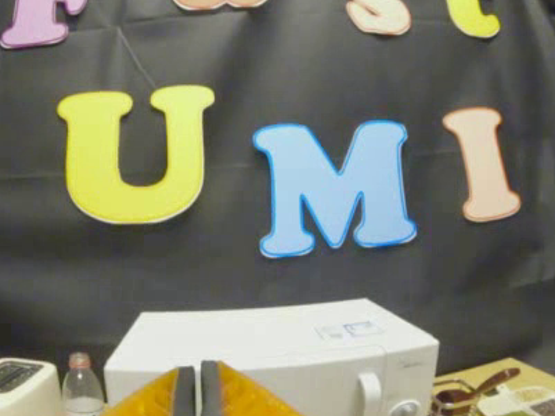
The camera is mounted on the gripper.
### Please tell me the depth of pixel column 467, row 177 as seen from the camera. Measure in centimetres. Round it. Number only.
102

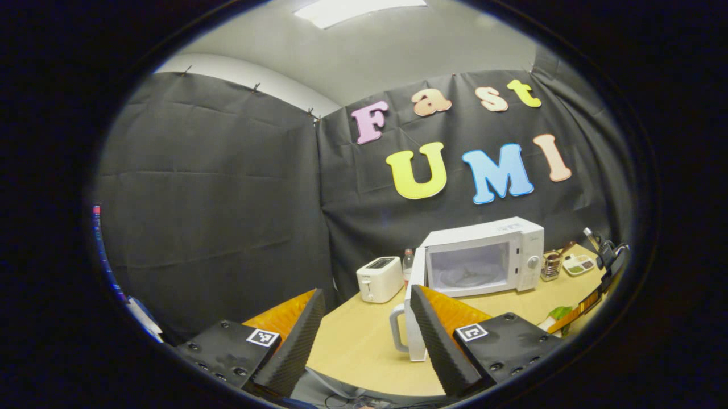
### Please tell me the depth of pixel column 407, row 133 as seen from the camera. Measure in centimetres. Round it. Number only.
103

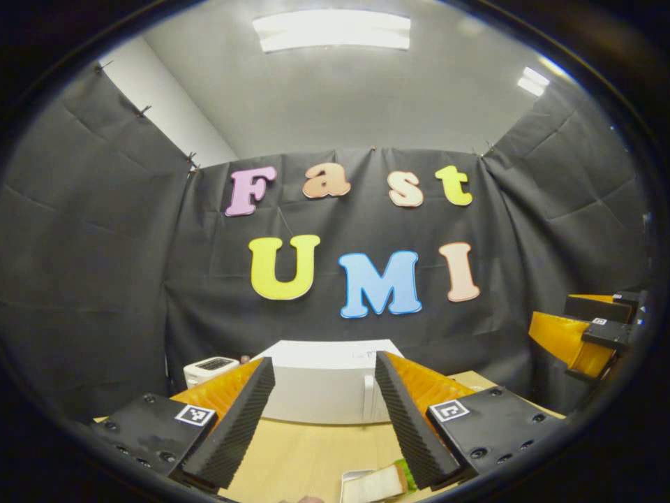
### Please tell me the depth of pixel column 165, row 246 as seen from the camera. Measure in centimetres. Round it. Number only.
98

